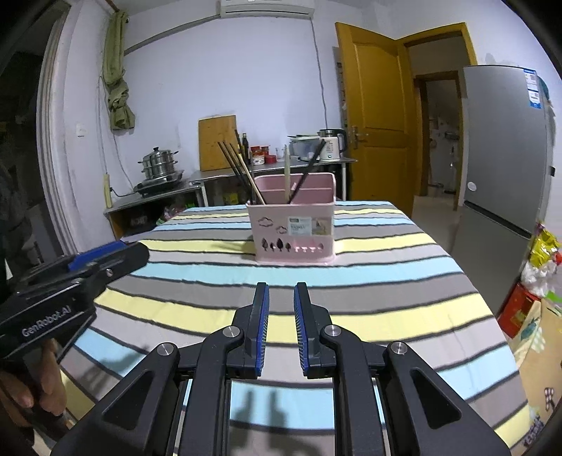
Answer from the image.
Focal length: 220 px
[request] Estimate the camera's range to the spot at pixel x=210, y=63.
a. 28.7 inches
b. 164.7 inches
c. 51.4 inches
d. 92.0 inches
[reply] c
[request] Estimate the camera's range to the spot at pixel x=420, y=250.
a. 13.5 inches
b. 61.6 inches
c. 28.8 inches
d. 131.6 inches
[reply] a
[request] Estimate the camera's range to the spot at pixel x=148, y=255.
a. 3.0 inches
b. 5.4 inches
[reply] b
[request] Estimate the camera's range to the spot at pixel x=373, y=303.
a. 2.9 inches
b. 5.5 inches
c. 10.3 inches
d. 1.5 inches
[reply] c
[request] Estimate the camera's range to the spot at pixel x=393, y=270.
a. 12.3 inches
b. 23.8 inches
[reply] a
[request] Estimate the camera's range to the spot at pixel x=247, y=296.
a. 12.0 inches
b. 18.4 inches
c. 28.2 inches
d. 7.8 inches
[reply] a
